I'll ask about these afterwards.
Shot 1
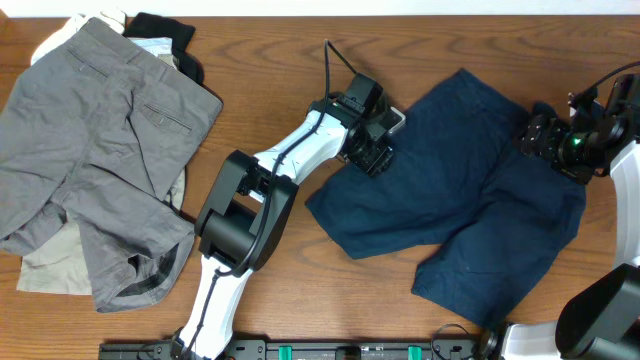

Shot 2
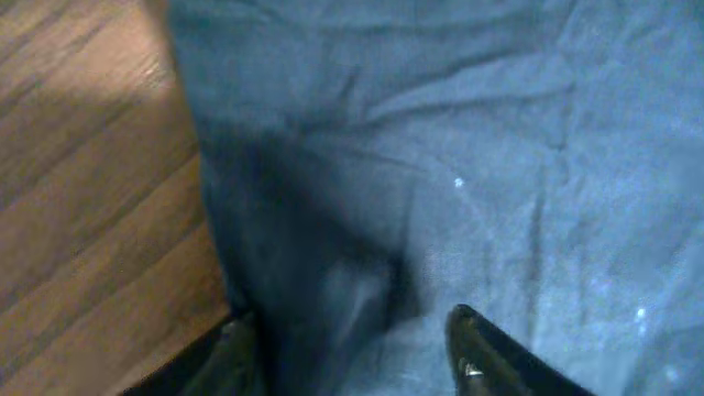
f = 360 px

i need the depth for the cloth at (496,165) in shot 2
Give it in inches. Approx. 5 inches
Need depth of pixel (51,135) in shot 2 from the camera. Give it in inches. Approx. 3 inches
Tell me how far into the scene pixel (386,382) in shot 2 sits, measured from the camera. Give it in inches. Approx. 4 inches
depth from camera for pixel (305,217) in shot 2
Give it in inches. Approx. 4 inches
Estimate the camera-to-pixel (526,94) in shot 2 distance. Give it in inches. Approx. 5 inches
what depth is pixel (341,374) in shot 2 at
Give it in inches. Approx. 4 inches
